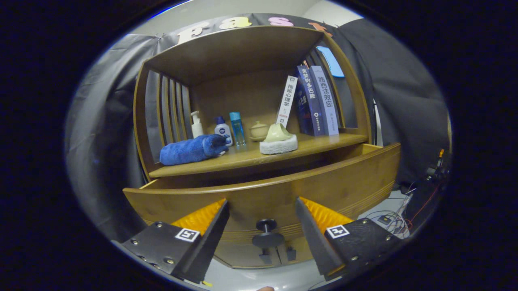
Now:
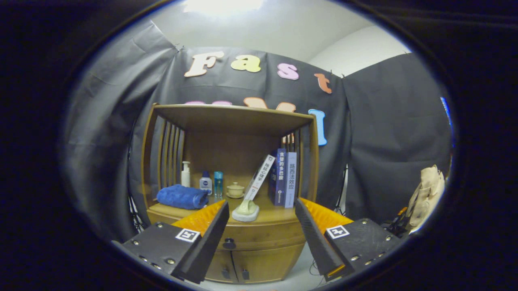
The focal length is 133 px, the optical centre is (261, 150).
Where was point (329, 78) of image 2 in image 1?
[325, 26]
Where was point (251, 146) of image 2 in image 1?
[266, 83]
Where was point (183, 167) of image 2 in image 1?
[193, 120]
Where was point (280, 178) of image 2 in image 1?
[311, 96]
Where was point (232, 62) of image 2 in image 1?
[220, 25]
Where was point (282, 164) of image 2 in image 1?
[308, 81]
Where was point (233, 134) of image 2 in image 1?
[241, 75]
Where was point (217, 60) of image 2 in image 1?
[203, 28]
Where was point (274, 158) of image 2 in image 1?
[297, 78]
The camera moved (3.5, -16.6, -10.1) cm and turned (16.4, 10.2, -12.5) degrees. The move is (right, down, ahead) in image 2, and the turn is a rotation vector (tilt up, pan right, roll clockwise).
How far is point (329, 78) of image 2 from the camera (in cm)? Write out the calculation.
Match in image 1: (325, 26)
Lens distortion: too large to triangulate
Depth by eye ≈ 112.3 cm
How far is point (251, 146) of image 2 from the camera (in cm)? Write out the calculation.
Match in image 1: (266, 83)
Lens distortion: too large to triangulate
Depth by eye ≈ 71.8 cm
